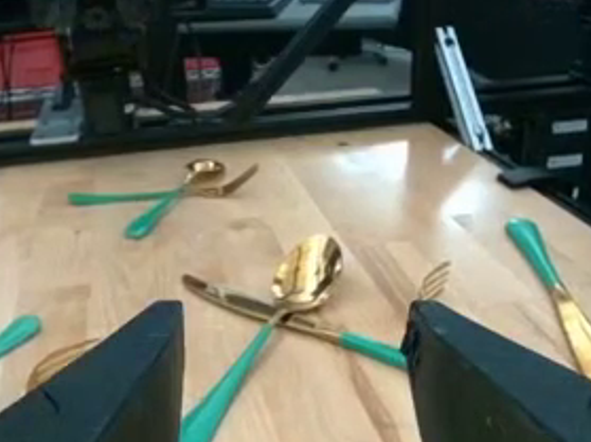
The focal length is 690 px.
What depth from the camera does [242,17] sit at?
3.510 feet

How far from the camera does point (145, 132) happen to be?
2.352 ft

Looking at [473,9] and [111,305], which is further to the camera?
[473,9]

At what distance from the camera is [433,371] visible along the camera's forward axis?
9.6 cm

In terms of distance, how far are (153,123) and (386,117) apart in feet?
0.846

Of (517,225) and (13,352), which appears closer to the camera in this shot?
(13,352)

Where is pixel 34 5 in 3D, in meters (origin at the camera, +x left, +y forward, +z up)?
(0.205, 0.522, 0.170)

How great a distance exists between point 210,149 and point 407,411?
43.3cm

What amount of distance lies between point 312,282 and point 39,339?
0.171m

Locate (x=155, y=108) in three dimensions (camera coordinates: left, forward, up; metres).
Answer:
(0.159, 0.768, 0.127)

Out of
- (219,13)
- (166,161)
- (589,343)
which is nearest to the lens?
(589,343)

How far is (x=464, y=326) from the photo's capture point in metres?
0.095

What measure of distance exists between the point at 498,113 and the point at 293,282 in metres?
0.443

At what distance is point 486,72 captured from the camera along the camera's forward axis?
0.791 m

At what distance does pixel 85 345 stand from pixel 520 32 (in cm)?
60.9

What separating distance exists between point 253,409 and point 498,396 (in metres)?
0.278

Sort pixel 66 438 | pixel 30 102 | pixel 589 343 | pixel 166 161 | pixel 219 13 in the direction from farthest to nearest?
pixel 30 102
pixel 219 13
pixel 166 161
pixel 589 343
pixel 66 438

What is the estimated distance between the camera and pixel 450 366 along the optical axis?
0.296ft

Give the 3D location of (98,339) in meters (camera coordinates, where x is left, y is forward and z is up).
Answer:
(0.118, 0.401, -0.070)

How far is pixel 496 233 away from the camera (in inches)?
20.50

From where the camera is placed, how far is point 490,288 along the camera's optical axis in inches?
17.56

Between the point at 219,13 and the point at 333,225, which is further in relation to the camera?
the point at 219,13

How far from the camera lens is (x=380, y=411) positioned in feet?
1.116
